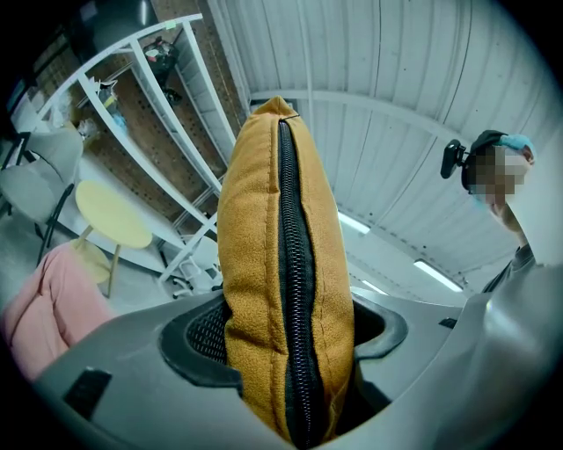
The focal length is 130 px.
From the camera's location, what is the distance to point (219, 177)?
2.030 metres

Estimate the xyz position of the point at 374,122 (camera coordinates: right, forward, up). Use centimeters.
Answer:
(99.3, 110.0, 113.6)

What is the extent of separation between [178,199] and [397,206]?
2846mm

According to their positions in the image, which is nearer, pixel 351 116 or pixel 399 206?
pixel 351 116

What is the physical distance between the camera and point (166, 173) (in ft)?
4.432

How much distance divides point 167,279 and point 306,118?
2995 mm

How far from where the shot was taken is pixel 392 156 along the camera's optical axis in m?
1.242

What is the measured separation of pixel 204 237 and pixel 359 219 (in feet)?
8.848

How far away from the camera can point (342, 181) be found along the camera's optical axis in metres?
2.102

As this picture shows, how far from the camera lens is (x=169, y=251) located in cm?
170.5

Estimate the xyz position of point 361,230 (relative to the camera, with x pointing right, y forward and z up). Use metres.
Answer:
(1.284, 2.045, -0.102)

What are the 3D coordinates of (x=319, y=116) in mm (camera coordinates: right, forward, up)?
(463, 1457, 1439)

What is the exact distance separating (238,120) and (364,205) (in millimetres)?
2537

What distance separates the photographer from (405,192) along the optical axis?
1.420 meters

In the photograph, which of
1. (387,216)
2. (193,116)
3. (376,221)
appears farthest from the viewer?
(376,221)

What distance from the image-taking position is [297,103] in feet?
4.794

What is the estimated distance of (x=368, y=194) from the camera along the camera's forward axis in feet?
6.326

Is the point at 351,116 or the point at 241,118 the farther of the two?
the point at 241,118

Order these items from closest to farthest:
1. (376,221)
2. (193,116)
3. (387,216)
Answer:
(193,116) < (387,216) < (376,221)

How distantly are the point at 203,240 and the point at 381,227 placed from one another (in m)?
2.987

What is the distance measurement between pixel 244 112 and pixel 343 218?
2.367 metres

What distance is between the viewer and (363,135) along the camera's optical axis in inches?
51.30

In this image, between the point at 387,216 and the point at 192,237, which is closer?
the point at 192,237
